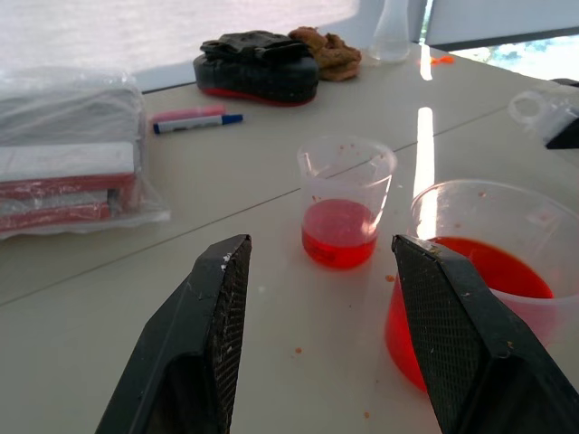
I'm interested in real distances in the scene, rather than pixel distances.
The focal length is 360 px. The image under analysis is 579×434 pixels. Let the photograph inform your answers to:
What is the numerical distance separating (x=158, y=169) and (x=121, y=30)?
485 mm

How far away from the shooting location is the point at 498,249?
0.232 metres

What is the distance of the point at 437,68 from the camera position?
2.430 feet

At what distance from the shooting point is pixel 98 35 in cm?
72.6

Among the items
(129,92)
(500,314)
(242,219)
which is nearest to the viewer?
(500,314)

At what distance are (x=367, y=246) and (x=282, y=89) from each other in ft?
1.174

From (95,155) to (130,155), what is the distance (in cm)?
3.4

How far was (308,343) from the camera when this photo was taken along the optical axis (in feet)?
0.821

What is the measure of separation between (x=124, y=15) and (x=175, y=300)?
85.0 cm

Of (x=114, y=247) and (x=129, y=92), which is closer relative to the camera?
(x=114, y=247)

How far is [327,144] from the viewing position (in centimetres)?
30.9

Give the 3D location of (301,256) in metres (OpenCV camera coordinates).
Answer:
(0.011, 0.034, 0.318)

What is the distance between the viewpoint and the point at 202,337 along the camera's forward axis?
0.061 metres

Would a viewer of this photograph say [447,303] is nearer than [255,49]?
Yes

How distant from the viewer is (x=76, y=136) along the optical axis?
38.0 cm

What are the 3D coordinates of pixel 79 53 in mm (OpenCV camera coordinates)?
(-432, -340, 727)

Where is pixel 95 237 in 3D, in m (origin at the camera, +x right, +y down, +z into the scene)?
(-0.186, 0.018, 0.341)

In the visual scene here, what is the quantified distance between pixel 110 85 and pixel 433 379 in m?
0.552

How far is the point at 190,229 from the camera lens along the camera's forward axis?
34.7 cm

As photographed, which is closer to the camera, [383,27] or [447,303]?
[447,303]

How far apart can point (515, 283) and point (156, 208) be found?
0.310 metres

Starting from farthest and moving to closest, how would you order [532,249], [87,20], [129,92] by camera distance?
[87,20]
[129,92]
[532,249]

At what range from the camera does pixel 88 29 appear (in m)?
0.710
